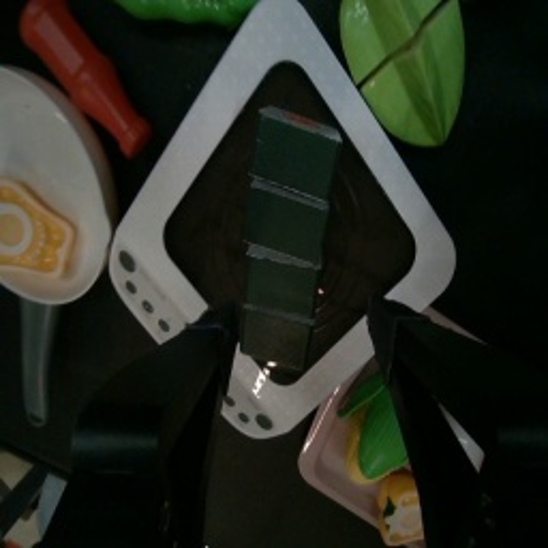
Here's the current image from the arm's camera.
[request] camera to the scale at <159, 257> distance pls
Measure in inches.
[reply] around 9.3 inches
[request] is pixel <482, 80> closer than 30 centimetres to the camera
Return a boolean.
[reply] true
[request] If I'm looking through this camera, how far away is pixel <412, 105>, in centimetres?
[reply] around 17.9 centimetres
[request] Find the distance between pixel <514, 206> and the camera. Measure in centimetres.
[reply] around 21.7 centimetres
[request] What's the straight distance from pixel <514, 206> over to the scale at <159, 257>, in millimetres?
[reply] around 240 millimetres
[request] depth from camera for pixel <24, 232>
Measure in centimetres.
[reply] around 25.7 centimetres
